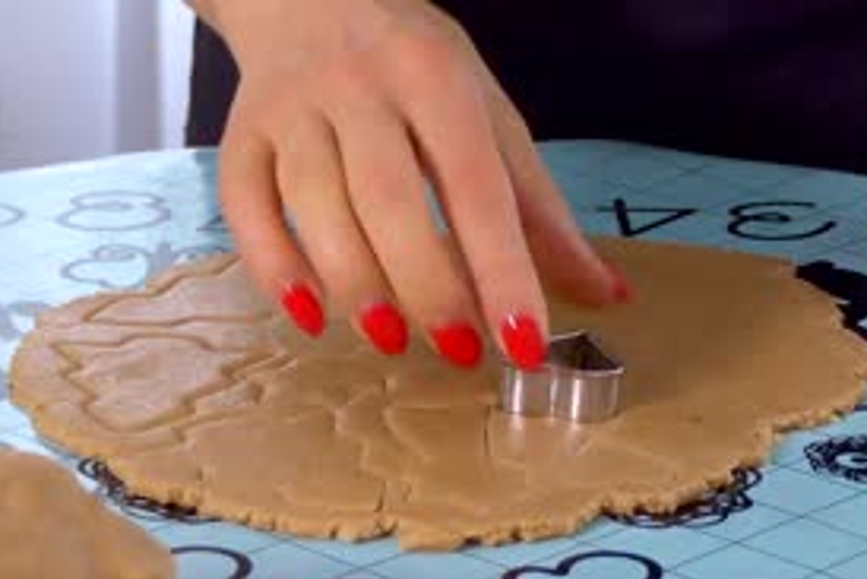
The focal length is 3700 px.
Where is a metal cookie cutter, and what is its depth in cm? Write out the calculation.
Location: (564, 384)
Edge pixels: (501, 393), (621, 371)
Apparent span = √((621 - 501)² + (393 - 371)²) = 122 px
True span ≈ 4.8 cm
Distance from the camera = focal length × true span / apparent span = 3700 × 4.8 / 122 = 145.6 cm
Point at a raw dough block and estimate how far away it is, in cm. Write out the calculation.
Location: (435, 419)
Edge pixels: (30, 412), (865, 387)
Apparent span = √((865 - 30)² + (412 - 387)²) = 835 px
True span ≈ 33.1 cm
Distance from the camera = focal length × true span / apparent span = 3700 × 33.1 / 835 = 146.7 cm
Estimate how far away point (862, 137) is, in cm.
183.8
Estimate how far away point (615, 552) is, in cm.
134.8
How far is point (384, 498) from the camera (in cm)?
137.8
